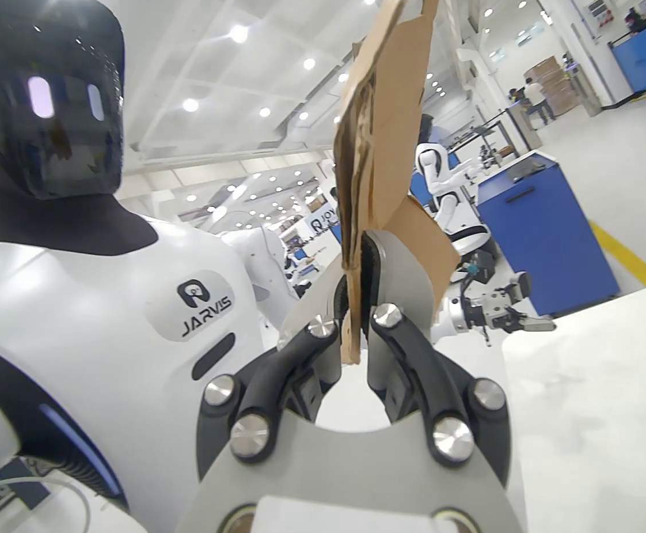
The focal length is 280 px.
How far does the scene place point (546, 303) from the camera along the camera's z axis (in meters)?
1.390

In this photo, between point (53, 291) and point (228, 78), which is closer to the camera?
point (53, 291)

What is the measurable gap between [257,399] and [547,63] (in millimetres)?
7072

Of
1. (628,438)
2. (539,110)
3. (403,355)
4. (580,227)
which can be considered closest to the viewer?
(403,355)

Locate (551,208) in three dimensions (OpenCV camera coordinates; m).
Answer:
(1.098, -0.272, 1.202)

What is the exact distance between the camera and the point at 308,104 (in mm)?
5858

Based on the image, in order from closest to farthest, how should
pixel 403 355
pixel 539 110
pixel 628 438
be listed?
pixel 403 355
pixel 628 438
pixel 539 110

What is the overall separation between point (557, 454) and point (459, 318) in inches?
10.07

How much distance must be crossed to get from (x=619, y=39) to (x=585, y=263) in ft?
16.399

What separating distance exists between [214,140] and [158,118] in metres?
1.189

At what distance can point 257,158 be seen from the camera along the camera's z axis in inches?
244.22

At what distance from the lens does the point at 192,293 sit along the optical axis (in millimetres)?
310

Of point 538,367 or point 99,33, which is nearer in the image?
point 99,33

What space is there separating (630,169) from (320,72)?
16.365ft

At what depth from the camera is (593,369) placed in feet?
1.562

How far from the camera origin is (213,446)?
0.066 metres

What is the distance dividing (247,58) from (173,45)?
1159 mm

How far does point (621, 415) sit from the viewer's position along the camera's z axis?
0.387 meters

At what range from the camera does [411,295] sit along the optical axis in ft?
0.316

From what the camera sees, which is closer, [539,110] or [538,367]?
[538,367]

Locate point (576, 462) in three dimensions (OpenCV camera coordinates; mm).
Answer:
(387, 302, 381)

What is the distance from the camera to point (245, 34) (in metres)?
3.784

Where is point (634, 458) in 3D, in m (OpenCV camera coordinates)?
(0.436, 0.275, 0.331)
